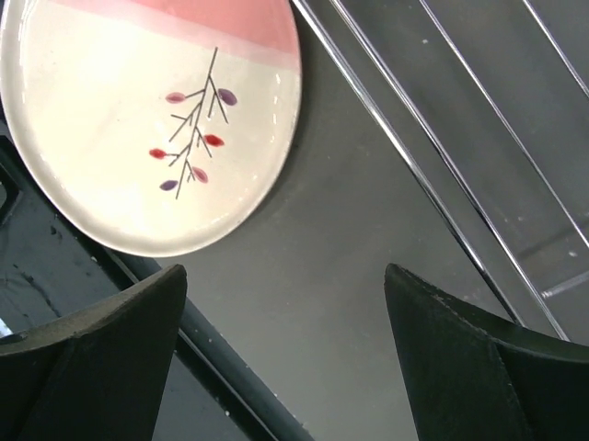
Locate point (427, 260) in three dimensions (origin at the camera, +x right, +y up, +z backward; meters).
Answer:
(0.073, -0.020, -0.199)

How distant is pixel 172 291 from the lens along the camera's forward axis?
0.429 ft

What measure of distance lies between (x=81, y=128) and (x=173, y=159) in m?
0.072

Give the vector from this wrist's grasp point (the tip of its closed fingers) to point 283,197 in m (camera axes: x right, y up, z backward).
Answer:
(-0.003, 0.035, -0.066)

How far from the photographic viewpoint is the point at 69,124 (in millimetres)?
239

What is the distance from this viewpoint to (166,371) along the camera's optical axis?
125 mm

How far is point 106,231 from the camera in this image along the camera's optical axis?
0.244 m

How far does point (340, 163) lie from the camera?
0.202 metres

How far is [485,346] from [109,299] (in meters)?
0.097

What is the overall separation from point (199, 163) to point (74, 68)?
10.7 centimetres

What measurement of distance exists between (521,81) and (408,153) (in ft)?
0.199

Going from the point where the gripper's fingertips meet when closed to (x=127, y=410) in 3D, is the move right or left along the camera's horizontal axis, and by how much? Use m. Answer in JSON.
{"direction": "left", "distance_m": 0.041}

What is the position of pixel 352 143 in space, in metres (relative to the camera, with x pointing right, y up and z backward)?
(0.032, 0.044, -0.198)

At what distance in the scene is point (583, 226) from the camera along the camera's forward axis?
174mm

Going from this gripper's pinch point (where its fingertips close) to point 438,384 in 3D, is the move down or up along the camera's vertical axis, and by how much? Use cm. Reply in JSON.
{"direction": "down", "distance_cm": 2.3}

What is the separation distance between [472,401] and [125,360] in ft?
0.279

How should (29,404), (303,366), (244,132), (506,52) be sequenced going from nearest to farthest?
(29,404) < (506,52) < (244,132) < (303,366)

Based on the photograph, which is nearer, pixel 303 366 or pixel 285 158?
pixel 285 158

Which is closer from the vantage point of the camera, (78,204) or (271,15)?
(271,15)

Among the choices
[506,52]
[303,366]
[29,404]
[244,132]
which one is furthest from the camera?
[303,366]

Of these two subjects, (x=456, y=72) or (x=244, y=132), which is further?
(x=244, y=132)

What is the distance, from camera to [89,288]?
0.888 ft

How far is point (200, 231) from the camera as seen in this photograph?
0.226 metres

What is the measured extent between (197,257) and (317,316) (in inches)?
3.46

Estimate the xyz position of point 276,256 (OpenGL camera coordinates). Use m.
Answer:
(-0.011, -0.021, -0.224)

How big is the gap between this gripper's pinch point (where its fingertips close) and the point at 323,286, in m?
0.075

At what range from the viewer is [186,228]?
0.230m
